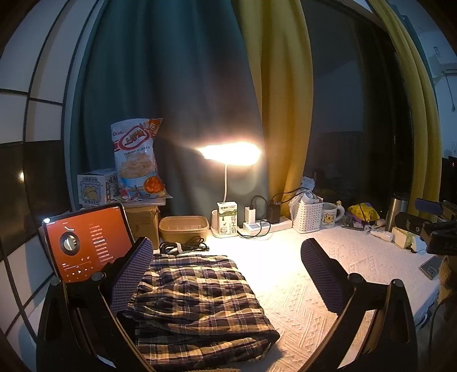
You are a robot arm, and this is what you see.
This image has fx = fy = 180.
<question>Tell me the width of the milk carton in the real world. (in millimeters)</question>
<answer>About 65 mm.</answer>
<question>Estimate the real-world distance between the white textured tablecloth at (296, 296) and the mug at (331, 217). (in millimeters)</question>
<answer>About 403 mm.</answer>
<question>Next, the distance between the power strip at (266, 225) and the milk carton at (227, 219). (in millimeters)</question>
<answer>About 150 mm.</answer>
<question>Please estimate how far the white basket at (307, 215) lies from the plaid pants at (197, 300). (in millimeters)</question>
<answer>About 474 mm.</answer>
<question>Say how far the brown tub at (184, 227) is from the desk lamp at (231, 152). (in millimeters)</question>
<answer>About 275 mm.</answer>
